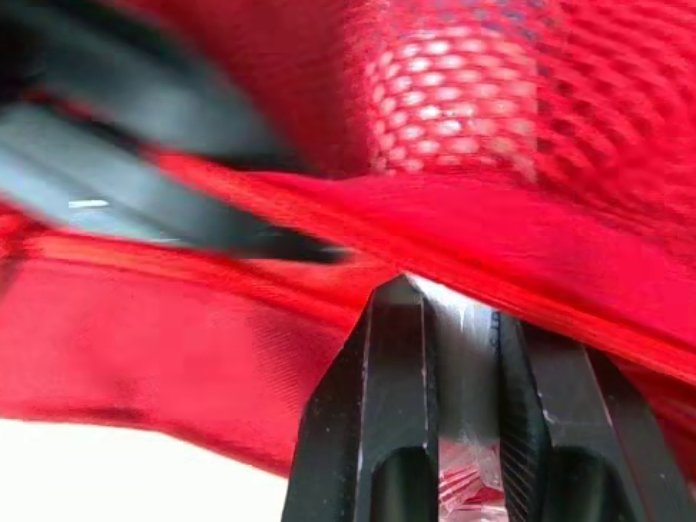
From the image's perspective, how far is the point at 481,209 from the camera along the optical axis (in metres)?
0.079

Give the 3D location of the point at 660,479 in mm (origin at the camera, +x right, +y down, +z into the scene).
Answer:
(32, 23, 55)

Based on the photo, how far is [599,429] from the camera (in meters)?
0.058

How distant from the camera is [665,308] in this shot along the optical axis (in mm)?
72

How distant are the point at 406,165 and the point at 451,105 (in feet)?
0.044

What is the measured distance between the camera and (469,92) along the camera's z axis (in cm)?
9.5

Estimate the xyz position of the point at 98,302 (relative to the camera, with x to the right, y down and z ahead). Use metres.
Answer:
(-0.051, 0.008, 0.117)

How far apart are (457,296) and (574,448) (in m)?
0.024

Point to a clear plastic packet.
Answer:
[461, 333]

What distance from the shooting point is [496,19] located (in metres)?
0.100

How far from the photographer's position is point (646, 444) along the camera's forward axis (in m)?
0.058

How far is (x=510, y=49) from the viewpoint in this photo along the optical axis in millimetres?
97

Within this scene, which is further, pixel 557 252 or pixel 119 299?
pixel 119 299

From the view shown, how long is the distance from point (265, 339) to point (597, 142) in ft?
0.226

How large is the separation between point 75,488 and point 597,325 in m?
0.135

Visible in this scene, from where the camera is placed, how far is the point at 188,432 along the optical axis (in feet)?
0.377

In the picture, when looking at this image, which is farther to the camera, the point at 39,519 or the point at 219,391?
the point at 39,519
